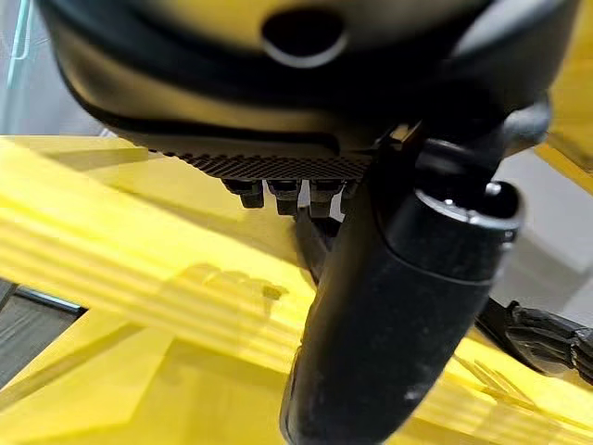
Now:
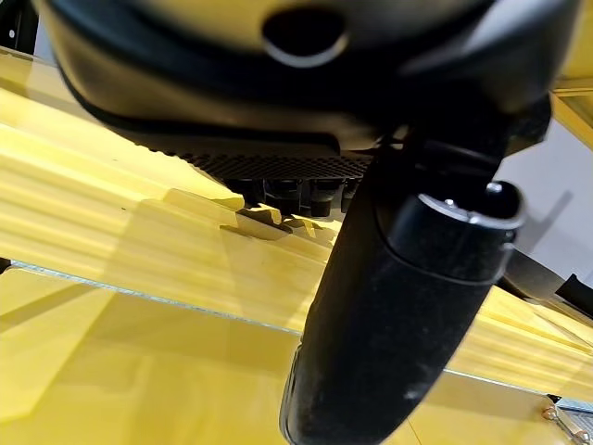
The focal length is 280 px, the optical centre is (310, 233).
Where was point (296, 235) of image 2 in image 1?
hidden
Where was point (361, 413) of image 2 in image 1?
on the gripper
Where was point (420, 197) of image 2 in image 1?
on the gripper
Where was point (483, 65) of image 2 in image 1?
on the gripper
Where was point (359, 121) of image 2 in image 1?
on the gripper
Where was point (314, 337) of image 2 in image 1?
on the gripper
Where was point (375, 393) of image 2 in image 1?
on the gripper
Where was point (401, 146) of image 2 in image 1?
on the gripper
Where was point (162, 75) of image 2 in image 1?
on the gripper
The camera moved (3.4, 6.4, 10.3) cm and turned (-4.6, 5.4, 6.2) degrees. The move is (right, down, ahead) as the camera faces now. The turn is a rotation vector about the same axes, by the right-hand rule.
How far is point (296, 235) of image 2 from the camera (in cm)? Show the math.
Same point in image 1: hidden, so can't triangulate
Estimated depth ≈ 11.8 cm
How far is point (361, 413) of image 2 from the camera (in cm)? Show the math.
Same point in image 1: it moves with the camera, so can't triangulate
Estimated depth ≈ 8.2 cm
